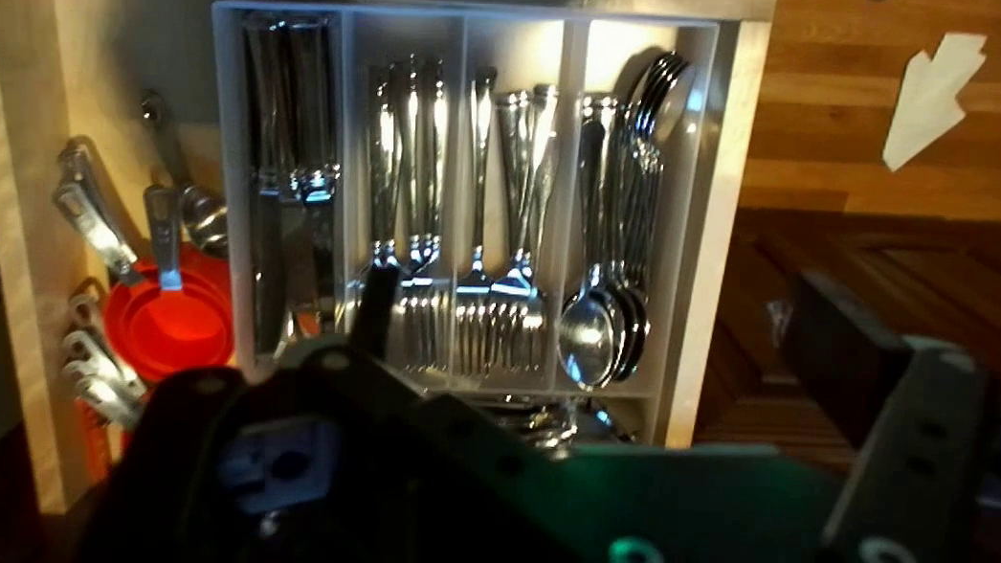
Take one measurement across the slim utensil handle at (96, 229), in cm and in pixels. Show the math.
Real size ≈ 7.9 cm
Opposite edges: (60, 185), (139, 283)
Apparent size = √((139 − 60)² + (283 − 185)²) = 126 px
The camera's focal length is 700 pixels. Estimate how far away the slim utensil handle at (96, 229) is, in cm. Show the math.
Distance = focal length × real size ÷ apparent size = 700 × 7.9 ÷ 126 = 43.9 cm
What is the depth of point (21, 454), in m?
0.54
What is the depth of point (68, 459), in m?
0.48
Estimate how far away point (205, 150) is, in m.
0.46
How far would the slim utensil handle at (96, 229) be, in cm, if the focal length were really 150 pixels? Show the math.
Distance = focal length × real size ÷ apparent size = 150 × 7.9 ÷ 126 = 9.4 cm
